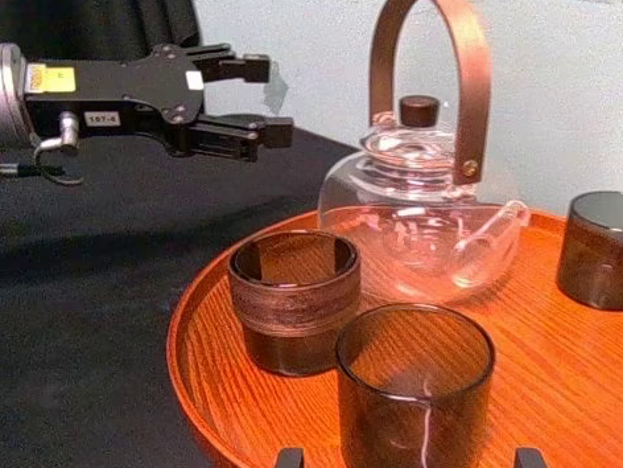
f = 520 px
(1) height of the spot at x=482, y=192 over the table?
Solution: About 7.9 centimetres
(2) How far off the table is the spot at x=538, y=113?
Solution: About 8.5 centimetres
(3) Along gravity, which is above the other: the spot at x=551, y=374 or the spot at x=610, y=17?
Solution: The spot at x=610, y=17
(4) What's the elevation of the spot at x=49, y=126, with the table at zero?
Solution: About 11.9 centimetres
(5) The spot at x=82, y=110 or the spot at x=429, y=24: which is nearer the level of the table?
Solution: The spot at x=82, y=110
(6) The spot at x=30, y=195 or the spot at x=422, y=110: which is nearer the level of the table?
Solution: The spot at x=30, y=195
